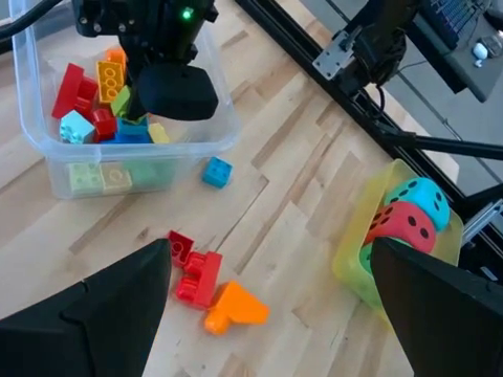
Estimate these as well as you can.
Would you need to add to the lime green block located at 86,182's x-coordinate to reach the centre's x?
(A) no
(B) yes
(B) yes

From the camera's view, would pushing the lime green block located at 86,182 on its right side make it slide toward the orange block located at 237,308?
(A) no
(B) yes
(A) no

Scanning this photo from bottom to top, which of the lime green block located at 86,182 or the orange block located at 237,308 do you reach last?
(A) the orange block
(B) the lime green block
(B) the lime green block

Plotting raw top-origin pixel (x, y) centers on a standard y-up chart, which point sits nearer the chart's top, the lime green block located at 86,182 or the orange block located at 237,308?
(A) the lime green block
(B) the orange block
(B) the orange block

